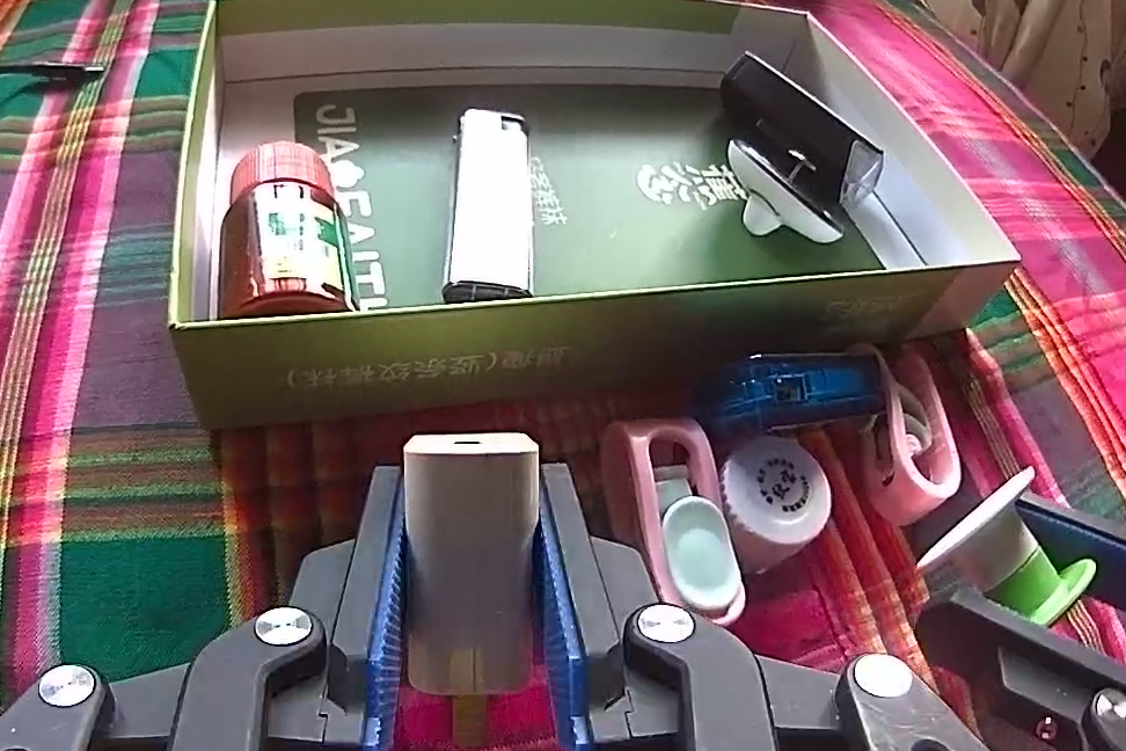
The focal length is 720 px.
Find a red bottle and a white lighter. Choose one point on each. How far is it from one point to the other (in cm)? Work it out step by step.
Red bottle: pixel (286, 247), depth: about 14.4 cm
White lighter: pixel (491, 206), depth: about 19.2 cm
Offset across the image: about 4.6 cm
Depth offset = 19.2 - 14.4 = 4.8 cm
Total distance = sqrt(offset across the image^2 + depth offset^2) = sqrt(4.6^2 + 4.8^2) = 6.6 cm
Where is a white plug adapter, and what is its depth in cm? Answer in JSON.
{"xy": [472, 571], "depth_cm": 9.9}
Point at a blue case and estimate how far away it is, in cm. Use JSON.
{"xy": [796, 392], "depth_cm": 14.1}
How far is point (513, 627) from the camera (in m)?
0.099
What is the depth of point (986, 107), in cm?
33.0
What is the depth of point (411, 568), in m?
0.100
